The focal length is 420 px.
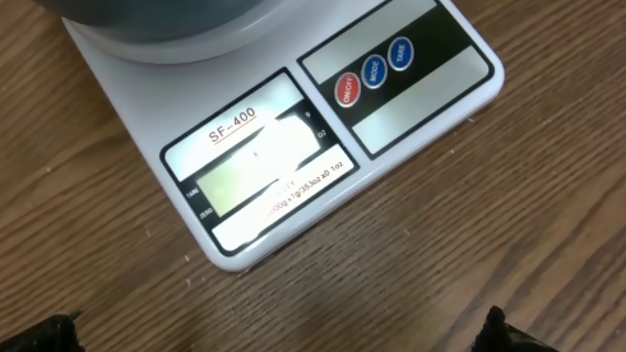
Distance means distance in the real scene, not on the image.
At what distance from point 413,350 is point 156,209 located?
12.9cm

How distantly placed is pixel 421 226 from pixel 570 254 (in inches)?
2.40

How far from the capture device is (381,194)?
0.616 ft

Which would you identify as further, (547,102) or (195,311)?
(547,102)

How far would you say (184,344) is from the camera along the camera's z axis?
6.76 inches

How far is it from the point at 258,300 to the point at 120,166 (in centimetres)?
9.5

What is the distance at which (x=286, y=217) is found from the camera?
171mm

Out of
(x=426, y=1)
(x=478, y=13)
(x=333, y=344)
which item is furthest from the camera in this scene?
(x=478, y=13)

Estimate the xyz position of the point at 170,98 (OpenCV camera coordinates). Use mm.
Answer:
(-64, -34, 182)

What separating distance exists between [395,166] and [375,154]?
0.010 m

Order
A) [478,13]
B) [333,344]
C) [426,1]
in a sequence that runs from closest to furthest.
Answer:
[333,344] < [426,1] < [478,13]

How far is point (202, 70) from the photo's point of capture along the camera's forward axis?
18.4 cm

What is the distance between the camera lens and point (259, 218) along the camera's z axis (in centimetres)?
17.1

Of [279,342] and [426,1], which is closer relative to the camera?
[279,342]

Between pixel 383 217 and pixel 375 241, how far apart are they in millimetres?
11

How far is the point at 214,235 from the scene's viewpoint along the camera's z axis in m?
0.169

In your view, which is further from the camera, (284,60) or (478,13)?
(478,13)

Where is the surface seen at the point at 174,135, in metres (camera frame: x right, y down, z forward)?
(-0.061, -0.017, 0.178)

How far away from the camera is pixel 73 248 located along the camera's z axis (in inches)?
7.34

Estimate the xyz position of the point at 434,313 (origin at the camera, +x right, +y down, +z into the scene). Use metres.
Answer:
(0.050, 0.057, 0.172)

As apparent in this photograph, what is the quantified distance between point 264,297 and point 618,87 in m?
0.185

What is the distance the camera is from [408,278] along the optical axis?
0.177m

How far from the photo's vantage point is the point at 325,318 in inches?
6.81
